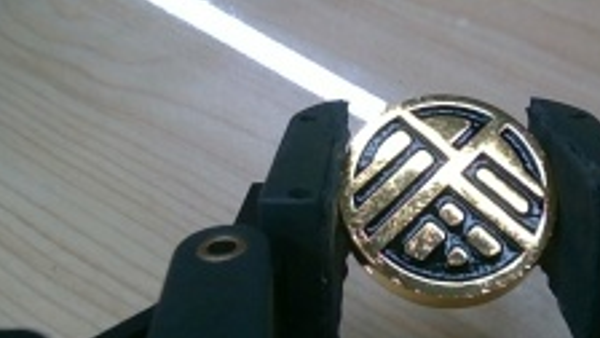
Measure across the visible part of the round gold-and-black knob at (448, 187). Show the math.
True span ≈ 3.2 cm
Opposite edges: (448, 97), (448, 307)
Apparent span = 307 − 97 = 210 px
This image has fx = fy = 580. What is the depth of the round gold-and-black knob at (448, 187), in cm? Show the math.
Distance from the camera = focal length × true span / apparent span = 580 × 3.2 / 210 = 8.8 cm
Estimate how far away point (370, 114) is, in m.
0.156
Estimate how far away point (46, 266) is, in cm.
13.7
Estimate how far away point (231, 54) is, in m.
0.170
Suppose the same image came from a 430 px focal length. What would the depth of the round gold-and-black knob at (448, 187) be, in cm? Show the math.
Distance from the camera = focal length × true span / apparent span = 430 × 3.2 / 210 = 6.6 cm
